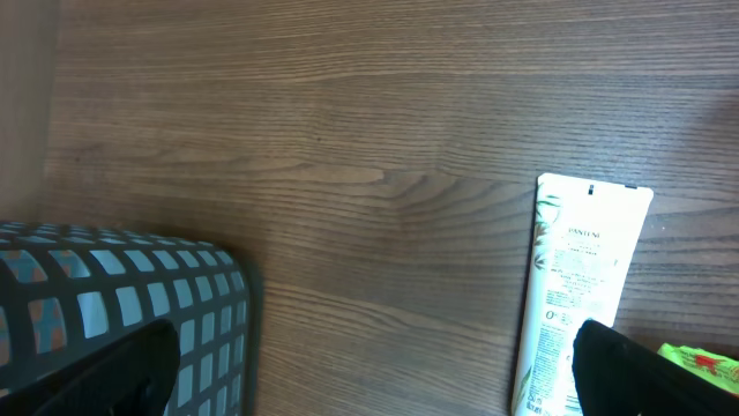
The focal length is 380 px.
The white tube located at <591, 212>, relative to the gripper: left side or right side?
Right

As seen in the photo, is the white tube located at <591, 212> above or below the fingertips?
Above

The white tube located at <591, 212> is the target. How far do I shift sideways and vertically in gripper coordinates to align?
Right 16.5 centimeters, down 5.2 centimeters

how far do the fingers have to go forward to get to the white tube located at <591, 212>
17.9 centimeters

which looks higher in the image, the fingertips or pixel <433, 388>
The fingertips

